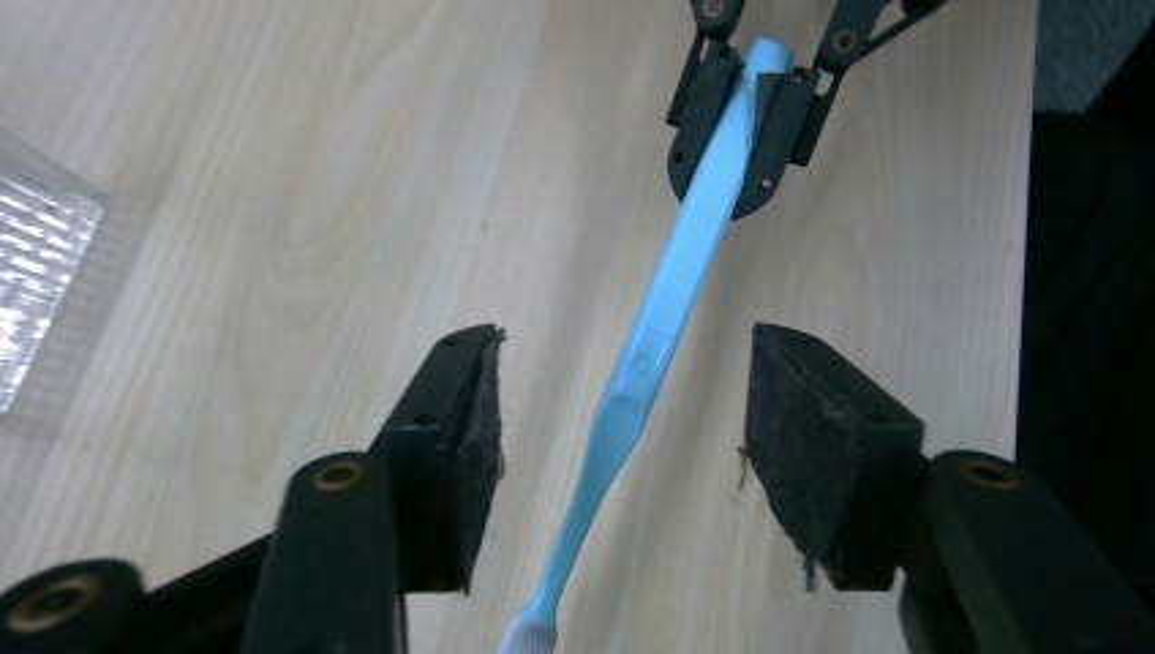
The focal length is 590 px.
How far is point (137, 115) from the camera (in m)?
0.248
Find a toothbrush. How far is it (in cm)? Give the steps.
Position in the image: (712, 197)
Opposite edges: (624, 342), (669, 360)
Size in the image = √((669 − 624)² + (360 − 342)²) = 48 px
Real size ≈ 1.2 cm
Depth = focal length × real size ÷ size in the image = 590 × 1.2 ÷ 48 = 14.8 cm
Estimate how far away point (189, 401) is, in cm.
21.1
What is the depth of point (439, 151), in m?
0.233
